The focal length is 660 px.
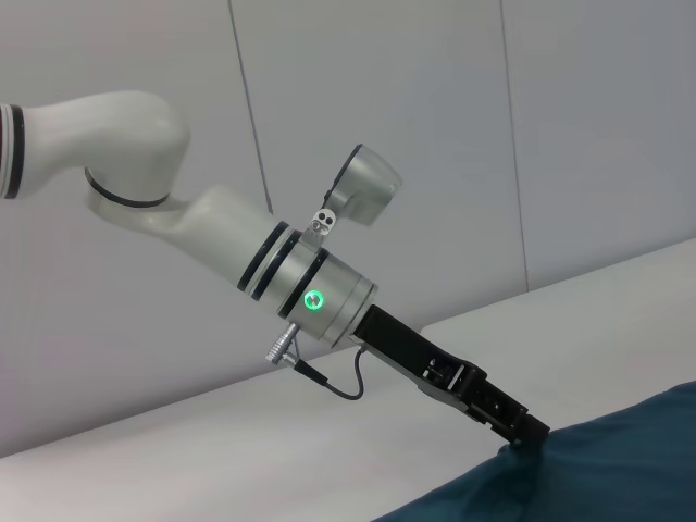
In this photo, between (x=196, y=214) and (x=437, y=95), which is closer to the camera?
(x=196, y=214)

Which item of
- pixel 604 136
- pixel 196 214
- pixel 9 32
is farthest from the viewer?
pixel 604 136

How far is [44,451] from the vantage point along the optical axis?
750 millimetres

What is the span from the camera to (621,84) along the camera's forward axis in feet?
3.181

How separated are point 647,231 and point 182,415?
0.772 meters

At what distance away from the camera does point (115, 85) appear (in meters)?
0.720

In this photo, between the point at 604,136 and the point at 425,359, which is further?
the point at 604,136

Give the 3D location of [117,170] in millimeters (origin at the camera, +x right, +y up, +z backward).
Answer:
(-165, 64, -461)

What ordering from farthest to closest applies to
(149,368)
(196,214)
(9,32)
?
1. (149,368)
2. (9,32)
3. (196,214)

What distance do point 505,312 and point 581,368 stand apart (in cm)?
21.7

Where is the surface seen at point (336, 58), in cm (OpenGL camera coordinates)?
(-2.2, 24.8, -80.1)

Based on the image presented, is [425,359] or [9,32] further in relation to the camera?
[9,32]

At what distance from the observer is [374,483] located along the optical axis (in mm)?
576

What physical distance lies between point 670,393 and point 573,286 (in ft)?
1.243

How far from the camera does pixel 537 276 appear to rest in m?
1.012

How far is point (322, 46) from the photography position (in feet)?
2.597

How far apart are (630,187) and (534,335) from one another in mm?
340

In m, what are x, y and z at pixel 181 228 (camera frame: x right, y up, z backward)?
(-0.129, 0.025, -0.492)

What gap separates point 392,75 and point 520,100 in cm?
19.8

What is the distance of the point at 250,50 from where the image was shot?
2.498 feet

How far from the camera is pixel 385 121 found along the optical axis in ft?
2.774

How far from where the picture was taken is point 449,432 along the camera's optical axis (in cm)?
64.3

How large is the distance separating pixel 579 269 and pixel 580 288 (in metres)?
0.057
